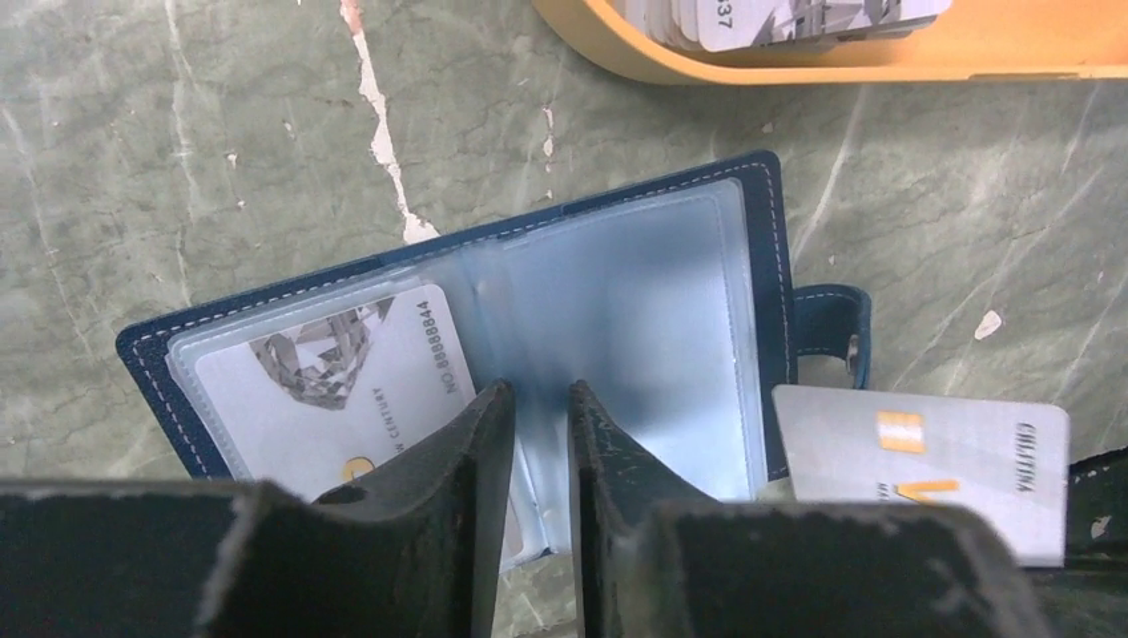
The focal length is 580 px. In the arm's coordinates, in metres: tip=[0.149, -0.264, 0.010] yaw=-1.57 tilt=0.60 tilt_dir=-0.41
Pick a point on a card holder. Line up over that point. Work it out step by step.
Card holder: at (620, 291)
Spot straight below the gripper: (533, 379)
Offset right in the picture ≈ 0.020 m
Offset up in the picture ≈ 0.027 m
Picture right, in the arm's axes = (cos(yaw), sin(yaw)) = (cos(-1.57), sin(-1.57)) = (0.001, -1.000)
Picture up, in the arm's axes = (-sin(yaw), cos(yaw)) = (1.000, 0.001)
Move = offset right * picture right + offset up * picture up = 0.020 * (0.001, -1.000) + 0.027 * (1.000, 0.001) = (0.027, -0.020) m
Target = tip + move = (0.149, -0.264) + (0.027, -0.020) = (0.176, -0.284) m
Distance to move = sqrt(0.027^2 + (-0.020)^2) = 0.034 m
Lined up already (within 0.02 m)? 0.034 >= 0.02, so no
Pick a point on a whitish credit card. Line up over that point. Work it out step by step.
Whitish credit card: at (882, 445)
Spot straight below the gripper: (533, 379)
Offset right in the picture ≈ 0.069 m
Offset up in the picture ≈ -0.001 m
Picture right, in the arm's axes = (cos(yaw), sin(yaw)) = (cos(-1.57), sin(-1.57)) = (0.001, -1.000)
Picture up, in the arm's axes = (-sin(yaw), cos(yaw)) = (1.000, 0.001)
Move = offset right * picture right + offset up * picture up = 0.069 * (0.001, -1.000) + (-0.001) * (1.000, 0.001) = (-0.001, -0.069) m
Target = tip + move = (0.149, -0.264) + (-0.001, -0.069) = (0.148, -0.333) m
Distance to move = sqrt((-0.001)^2 + (-0.069)^2) = 0.069 m
Lined up already (within 0.02 m)? 0.069 >= 0.02, so no
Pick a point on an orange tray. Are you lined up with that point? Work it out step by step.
Orange tray: at (996, 39)
Spot straight below the gripper: (533, 379)
Offset right in the picture ≈ 0.119 m
Offset up in the picture ≈ 0.087 m
Picture right, in the arm's axes = (cos(yaw), sin(yaw)) = (cos(-1.57), sin(-1.57)) = (0.001, -1.000)
Picture up, in the arm's axes = (-sin(yaw), cos(yaw)) = (1.000, 0.001)
Move = offset right * picture right + offset up * picture up = 0.119 * (0.001, -1.000) + 0.087 * (1.000, 0.001) = (0.087, -0.119) m
Target = tip + move = (0.149, -0.264) + (0.087, -0.119) = (0.236, -0.383) m
Distance to move = sqrt(0.087^2 + (-0.119)^2) = 0.147 m
Lined up (within 0.02 m)? 0.147 >= 0.02, so no
